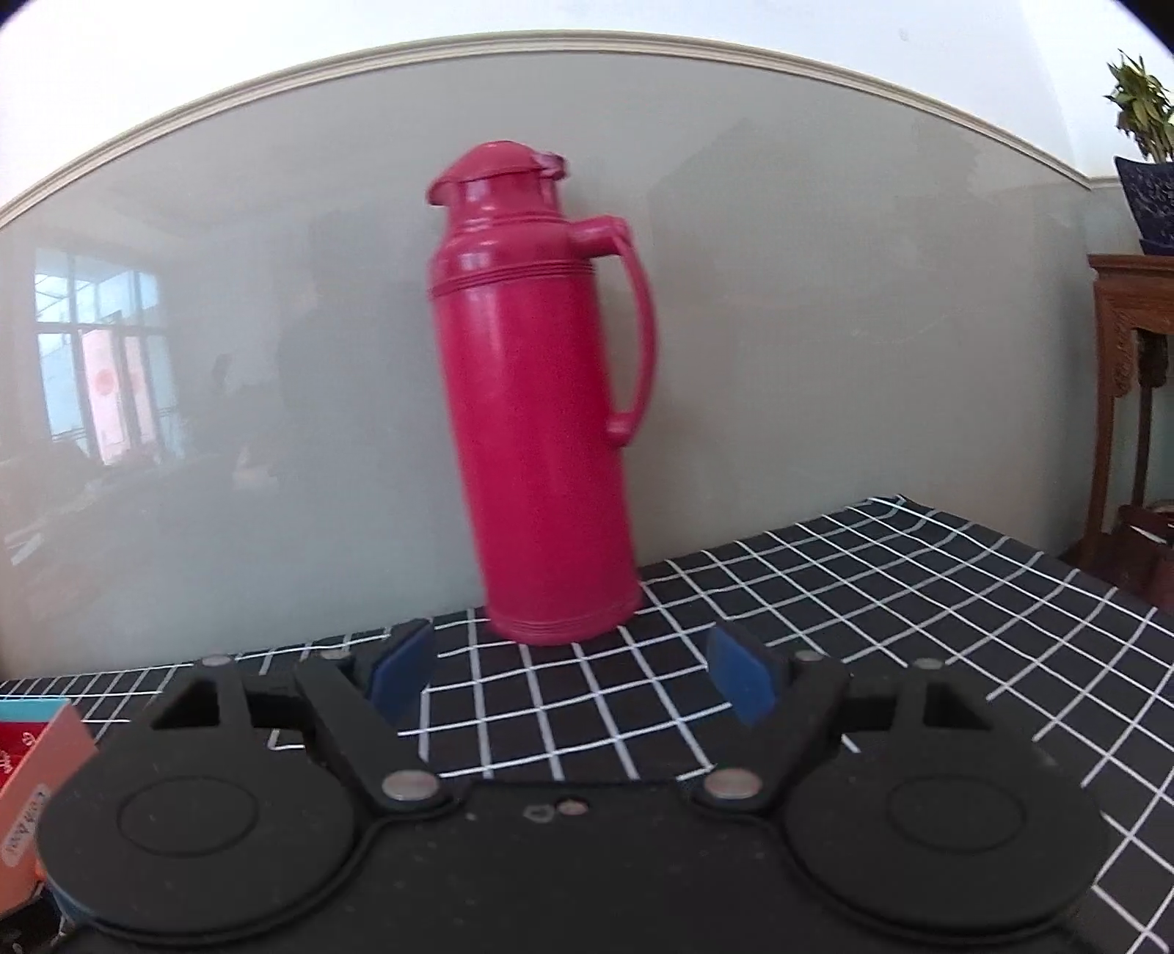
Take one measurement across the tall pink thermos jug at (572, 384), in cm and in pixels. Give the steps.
Physical size ~ 15.1 cm
Edge pixels: (449, 404), (653, 372)
Size in pixels = sqrt((653 - 449)**2 + (404 - 372)**2) = 206 px
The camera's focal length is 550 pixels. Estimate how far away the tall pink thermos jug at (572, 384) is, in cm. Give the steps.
Depth = focal length * physical size / size in pixels = 550 * 15.1 / 206 = 40.3 cm
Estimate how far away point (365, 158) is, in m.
0.397
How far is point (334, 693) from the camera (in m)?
0.076
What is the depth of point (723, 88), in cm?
44.9
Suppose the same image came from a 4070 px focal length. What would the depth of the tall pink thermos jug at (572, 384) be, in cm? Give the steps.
Depth = focal length * physical size / size in pixels = 4070 * 15.1 / 206 = 298.3 cm
